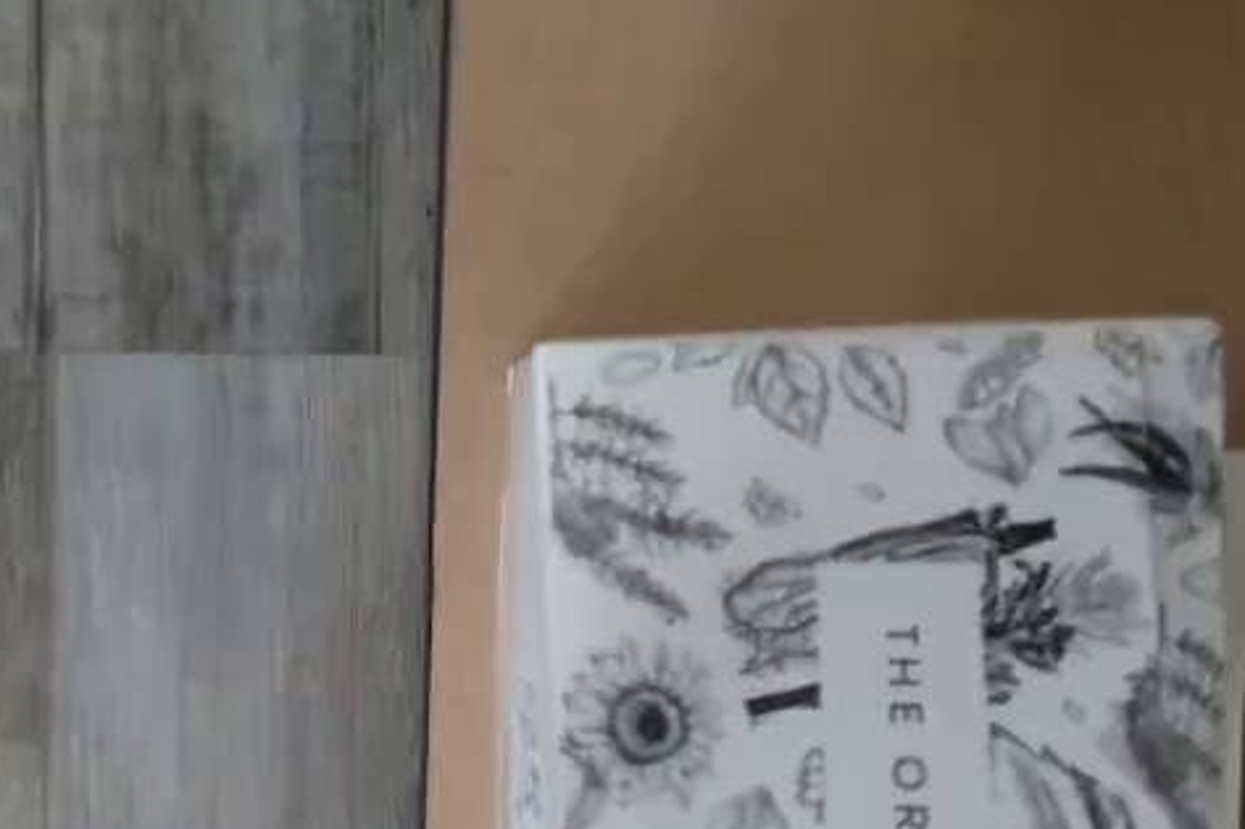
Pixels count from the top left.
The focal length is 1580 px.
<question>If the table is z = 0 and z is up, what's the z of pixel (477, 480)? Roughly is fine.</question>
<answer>0 millimetres.</answer>
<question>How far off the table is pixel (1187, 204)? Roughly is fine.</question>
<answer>0 millimetres.</answer>
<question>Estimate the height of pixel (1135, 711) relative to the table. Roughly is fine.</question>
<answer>186 millimetres.</answer>
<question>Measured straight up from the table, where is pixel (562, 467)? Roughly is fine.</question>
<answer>181 millimetres.</answer>
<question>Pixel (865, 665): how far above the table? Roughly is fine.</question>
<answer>185 millimetres.</answer>
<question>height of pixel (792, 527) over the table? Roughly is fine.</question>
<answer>184 millimetres.</answer>
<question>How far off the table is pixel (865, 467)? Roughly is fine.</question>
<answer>184 millimetres.</answer>
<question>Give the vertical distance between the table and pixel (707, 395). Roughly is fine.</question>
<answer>182 millimetres.</answer>
